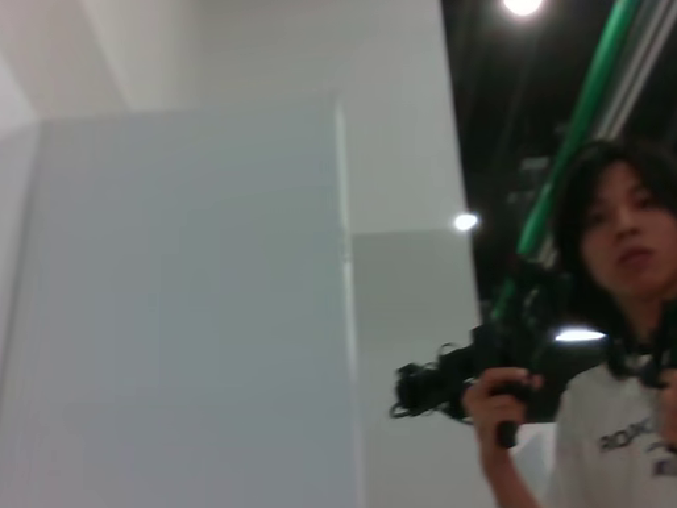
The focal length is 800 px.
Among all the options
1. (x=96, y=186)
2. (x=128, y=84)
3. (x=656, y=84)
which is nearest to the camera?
(x=96, y=186)

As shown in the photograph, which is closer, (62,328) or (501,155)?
(62,328)

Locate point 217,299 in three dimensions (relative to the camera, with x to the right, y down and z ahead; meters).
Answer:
(-0.127, 0.048, 0.837)

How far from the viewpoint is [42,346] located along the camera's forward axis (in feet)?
2.664

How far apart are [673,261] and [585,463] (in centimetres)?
30.4

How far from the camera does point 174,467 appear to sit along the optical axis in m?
0.761

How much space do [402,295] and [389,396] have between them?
0.249 meters

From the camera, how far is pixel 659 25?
2888 millimetres

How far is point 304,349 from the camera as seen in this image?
811 millimetres

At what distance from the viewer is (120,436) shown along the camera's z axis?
0.773 m

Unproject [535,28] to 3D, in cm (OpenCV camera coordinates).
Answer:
(87.2, -100.4, 366.5)

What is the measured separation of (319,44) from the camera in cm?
223.0

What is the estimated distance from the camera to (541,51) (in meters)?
3.796

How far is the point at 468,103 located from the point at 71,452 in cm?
363.7

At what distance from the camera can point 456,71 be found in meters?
3.948

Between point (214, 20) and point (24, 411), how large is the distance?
5.539 feet

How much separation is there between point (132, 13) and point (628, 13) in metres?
2.094

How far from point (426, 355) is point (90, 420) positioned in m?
1.118

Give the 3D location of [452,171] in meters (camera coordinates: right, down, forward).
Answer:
(0.285, -0.206, 2.035)

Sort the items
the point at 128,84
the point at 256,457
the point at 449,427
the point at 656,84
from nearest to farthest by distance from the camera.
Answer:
1. the point at 256,457
2. the point at 128,84
3. the point at 449,427
4. the point at 656,84

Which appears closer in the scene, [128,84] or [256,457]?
[256,457]

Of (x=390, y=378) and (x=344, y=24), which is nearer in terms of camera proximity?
(x=390, y=378)

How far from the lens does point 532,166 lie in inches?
181.22
